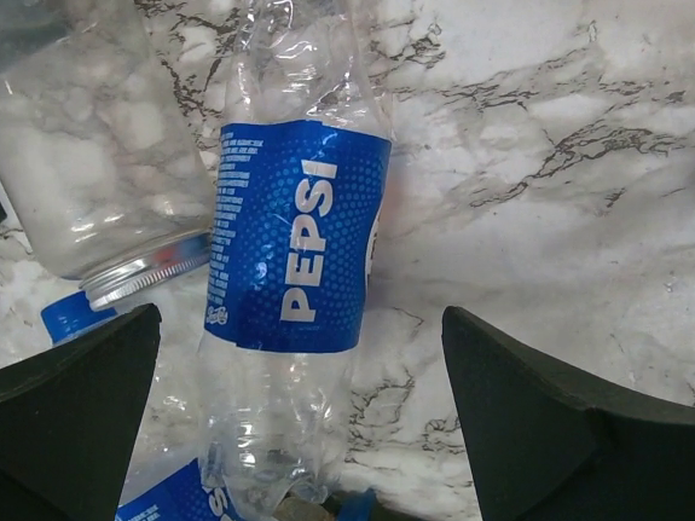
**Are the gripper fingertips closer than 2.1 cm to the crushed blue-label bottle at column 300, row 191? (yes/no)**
no

